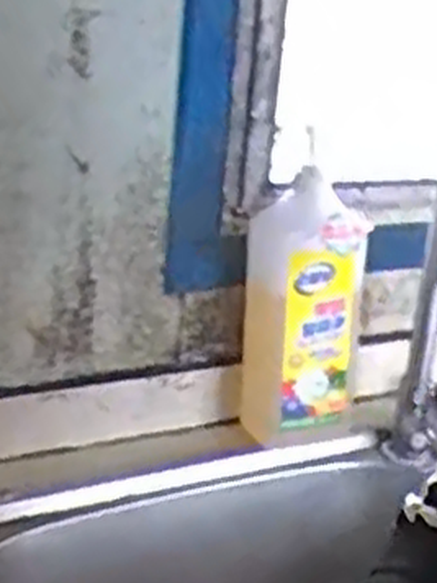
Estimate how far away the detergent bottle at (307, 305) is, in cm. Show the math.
Opposite edges: (311, 125), (271, 445)
Physical span ≈ 30.4 cm
Apparent span = √((311 − 271)² + (445 − 125)²) = 322 px
Focal length ≈ 1020 px
Distance = focal length × physical span / apparent span = 1020 × 30.4 / 322 = 96.3 cm
